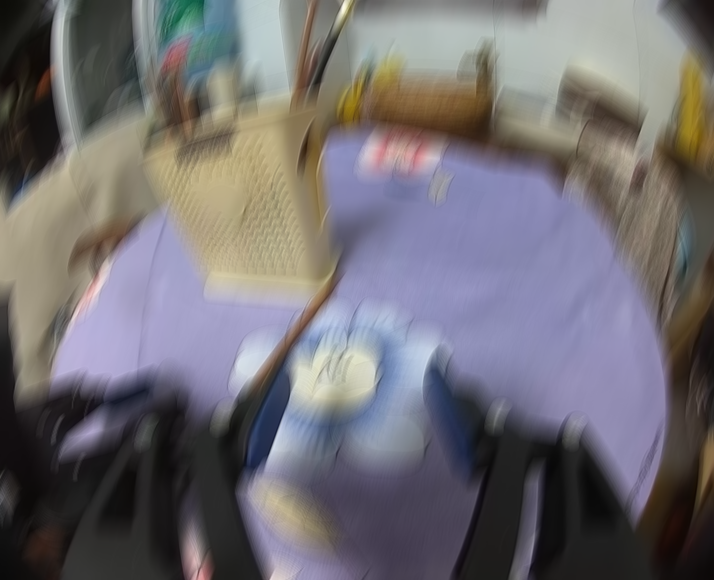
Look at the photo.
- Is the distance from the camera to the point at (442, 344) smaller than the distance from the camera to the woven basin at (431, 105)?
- yes
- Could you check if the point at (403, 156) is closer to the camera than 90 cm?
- yes
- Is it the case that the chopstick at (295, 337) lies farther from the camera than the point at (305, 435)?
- yes
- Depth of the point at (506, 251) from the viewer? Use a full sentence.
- In this image, the depth of the point at (506, 251) is roughly 25 cm.
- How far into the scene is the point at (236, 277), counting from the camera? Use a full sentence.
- Looking through the camera, the point at (236, 277) is about 24 cm away.
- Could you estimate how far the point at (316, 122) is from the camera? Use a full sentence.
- The distance from the camera to the point at (316, 122) is 17 cm.
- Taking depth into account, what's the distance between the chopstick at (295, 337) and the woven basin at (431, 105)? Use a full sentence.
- A string stretched from the chopstick at (295, 337) to the woven basin at (431, 105) would measure 65 cm.
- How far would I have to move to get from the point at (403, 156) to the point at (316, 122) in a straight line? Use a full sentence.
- The point at (316, 122) lies at a distance from the point at (403, 156) of about 34 cm.
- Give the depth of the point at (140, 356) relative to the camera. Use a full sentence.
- The distance between the lens and the point at (140, 356) is 20 cm.
